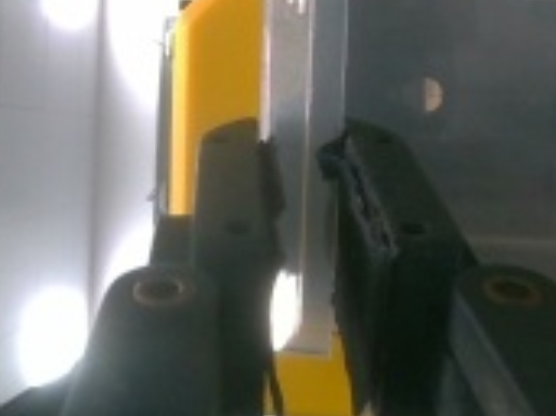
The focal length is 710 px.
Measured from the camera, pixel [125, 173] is 4.09 metres away.
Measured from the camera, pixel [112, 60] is 4.04 metres away.
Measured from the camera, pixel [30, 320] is 3.57 metres away.
